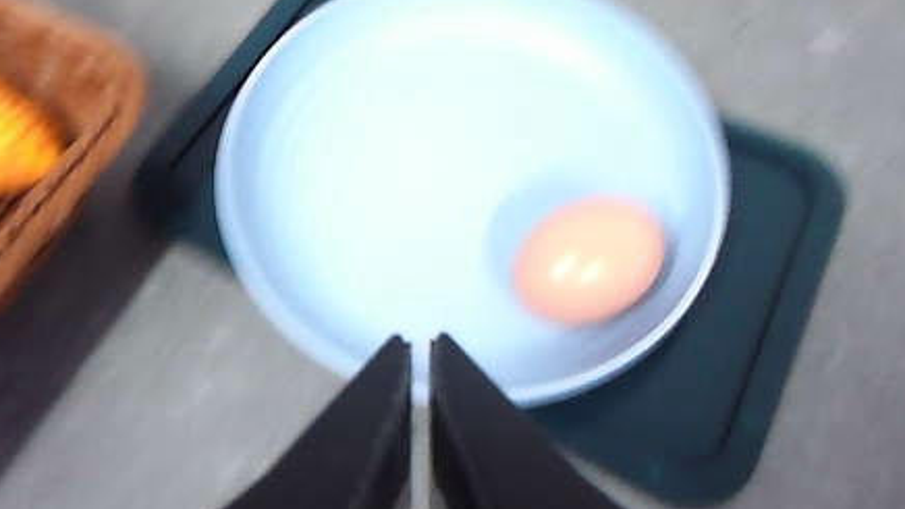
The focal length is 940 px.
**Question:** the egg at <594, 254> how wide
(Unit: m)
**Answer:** It measures about 0.056 m.

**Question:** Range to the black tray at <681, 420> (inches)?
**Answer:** Depth: 13.3 in.

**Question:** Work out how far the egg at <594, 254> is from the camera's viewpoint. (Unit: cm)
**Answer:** Estimated at 33.3 cm.

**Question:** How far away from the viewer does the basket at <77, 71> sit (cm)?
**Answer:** That's 37.4 cm.

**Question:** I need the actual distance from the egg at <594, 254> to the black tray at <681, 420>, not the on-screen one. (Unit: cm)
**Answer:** approx 6.9 cm

